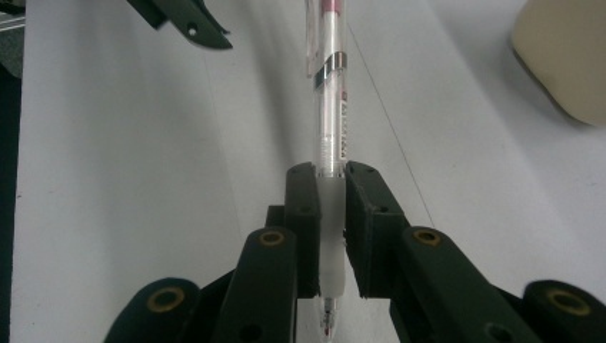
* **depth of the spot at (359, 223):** 7.7cm
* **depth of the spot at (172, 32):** 19.3cm
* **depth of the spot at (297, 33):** 19.3cm
